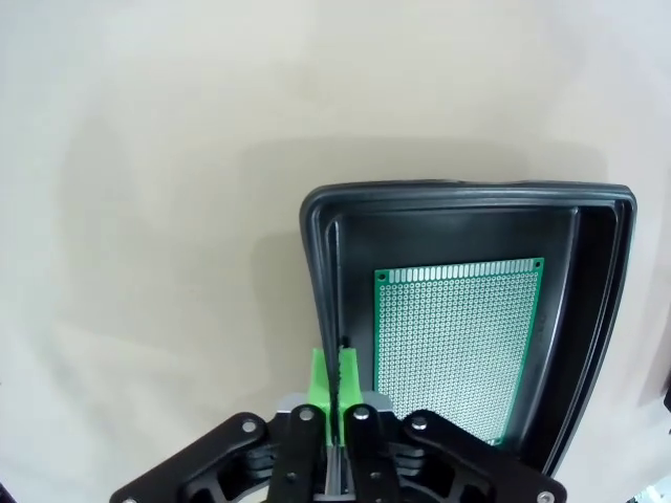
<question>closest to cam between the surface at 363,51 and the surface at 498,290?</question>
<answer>The surface at 363,51</answer>
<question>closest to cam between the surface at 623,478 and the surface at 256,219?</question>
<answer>The surface at 256,219</answer>
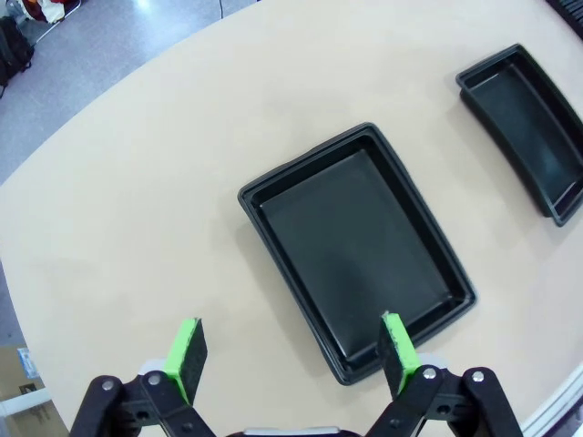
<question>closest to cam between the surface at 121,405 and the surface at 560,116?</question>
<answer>The surface at 121,405</answer>
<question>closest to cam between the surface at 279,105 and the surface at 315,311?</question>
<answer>The surface at 315,311</answer>
